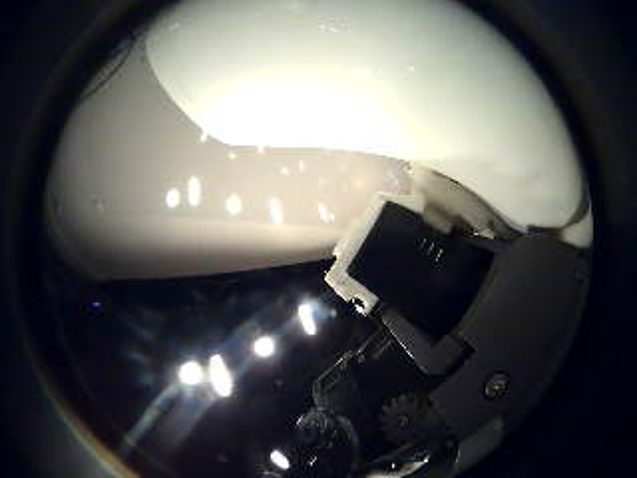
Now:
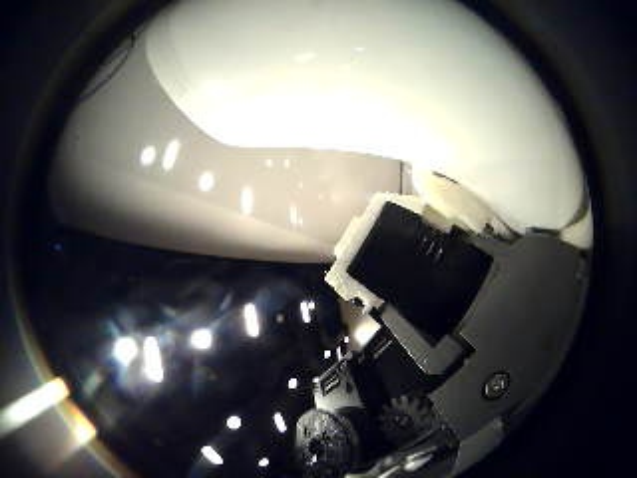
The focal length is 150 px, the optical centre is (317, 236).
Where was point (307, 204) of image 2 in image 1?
[332, 197]
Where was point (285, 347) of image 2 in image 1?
[343, 339]
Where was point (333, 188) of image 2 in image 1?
[351, 176]
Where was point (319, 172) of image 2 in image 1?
[333, 166]
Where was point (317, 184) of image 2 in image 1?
[335, 177]
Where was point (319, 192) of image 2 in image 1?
[339, 183]
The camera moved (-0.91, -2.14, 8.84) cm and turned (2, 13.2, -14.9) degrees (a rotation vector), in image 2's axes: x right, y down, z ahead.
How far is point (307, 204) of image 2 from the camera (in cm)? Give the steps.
Same point in image 1: (332, 197)
Lens distortion: small
Corrected for the turn = (332, 197) rotated by (-2, -13.2, 14.9) degrees = (306, 203)
Parallax in x = 306 - 307 = -1 px, too small to triangulate
Estimated depth ~ 124.9 cm
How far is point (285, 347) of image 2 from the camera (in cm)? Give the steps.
Same point in image 1: (343, 339)
Lens distortion: too large to triangulate
Estimated depth ~ 344.6 cm
